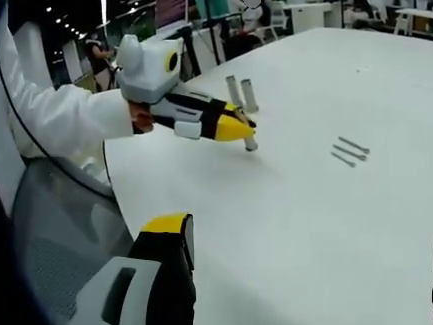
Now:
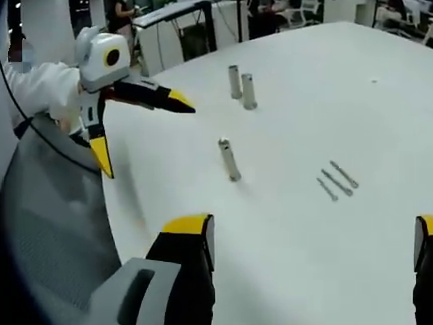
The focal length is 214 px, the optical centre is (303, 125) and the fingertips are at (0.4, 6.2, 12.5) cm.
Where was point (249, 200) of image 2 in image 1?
[273, 178]
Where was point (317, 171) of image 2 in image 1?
[329, 147]
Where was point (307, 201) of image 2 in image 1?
[328, 171]
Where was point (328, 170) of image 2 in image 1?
[339, 144]
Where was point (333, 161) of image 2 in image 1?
[341, 137]
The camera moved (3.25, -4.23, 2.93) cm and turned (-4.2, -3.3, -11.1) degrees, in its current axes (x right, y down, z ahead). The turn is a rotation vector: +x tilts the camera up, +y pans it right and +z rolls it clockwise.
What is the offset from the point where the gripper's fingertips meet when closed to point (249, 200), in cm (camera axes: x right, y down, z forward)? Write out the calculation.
In image 1: (273, 178)
Lens distortion: small
Without the rotation = (273, 178) rotated by (4.2, 3.3, 11.1) degrees = (278, 156)
Shift in y = 156 - 200 = -44 px
Pixels from centre = 156 - 125 = 31 px
Depth = (focal length * move down - pixels from centre * move ahead) / shift = (214 * (-4.23) - 31 * 2.93) / (-44) = (-905.22 - 90.83) / (-44) = -996.05 / (-44) = 22.6 cm
Right of the camera: about -6.2 cm
Down from the camera: about 8.5 cm
From the fingertips = (right, down, depth) - fingertips = (-6.2, 8.5, 22.6) - (0.4, 6.2, 12.5) = (-6.6, 2.3, 10.1) cm
Is that point where the fingertips would close? no
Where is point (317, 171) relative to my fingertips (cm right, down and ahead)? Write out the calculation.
In image 1: (329, 147)
Lens distortion: small
Without the rotation = (329, 147) rotated by (4.2, 3.3, 11.1) degrees = (338, 137)
Shift in y = 137 - 171 = -34 px
Pixels from centre = 137 - 125 = 12 px
Depth = (focal length * move down - pixels from centre * move ahead) / shift = (214 * (-4.23) - 12 * 2.93) / (-34) = (-905.22 - 35.16) / (-34) = -940.38 / (-34) = 27.7 cm
Right of the camera = (x - centre x) * depth / focal length = (317 - 303) * 27.7 / 214 = 1.8 cm
Down from the camera = (y - centre y) * depth / focal length = (171 - 125) * 27.7 / 214 = 6.0 cm
From the fingertips = (right, down, depth) - fingertips = (1.8, 6.0, 27.7) - (0.4, 6.2, 12.5) = (1.4, -0.2, 15.2) cm
Is that point where the fingertips would close? no
